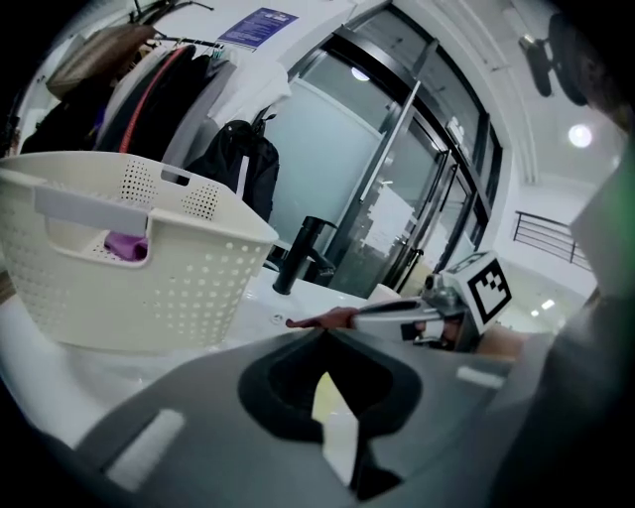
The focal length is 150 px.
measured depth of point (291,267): 313 mm
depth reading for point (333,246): 1192 mm
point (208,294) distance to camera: 96 mm
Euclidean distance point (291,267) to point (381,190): 1200 mm
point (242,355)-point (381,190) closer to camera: Point (242,355)
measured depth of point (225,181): 357 mm
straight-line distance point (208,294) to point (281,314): 214 mm
